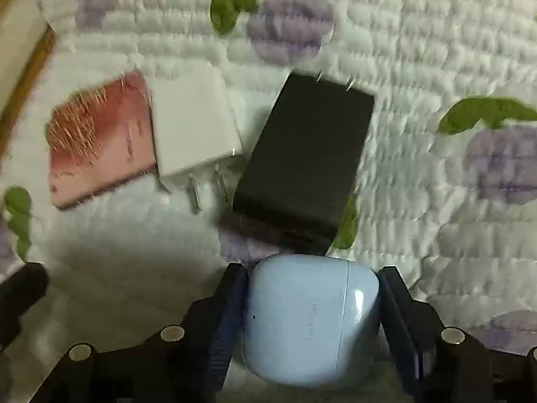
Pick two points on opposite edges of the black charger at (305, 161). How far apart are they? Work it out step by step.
True size ≈ 3.6 cm
Opposite edges: (256, 144), (354, 178)
Size in the image = √((354 − 256)² + (178 − 144)²) = 104 px
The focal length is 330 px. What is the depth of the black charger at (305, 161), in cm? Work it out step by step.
Distance = focal length × true size ÷ size in the image = 330 × 3.6 ÷ 104 = 11.4 cm
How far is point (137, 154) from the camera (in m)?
0.142
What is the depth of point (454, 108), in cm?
14.7
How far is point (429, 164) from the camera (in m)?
0.136
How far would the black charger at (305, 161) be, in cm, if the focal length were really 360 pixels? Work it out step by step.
Distance = focal length × true size ÷ size in the image = 360 × 3.6 ÷ 104 = 12.5 cm
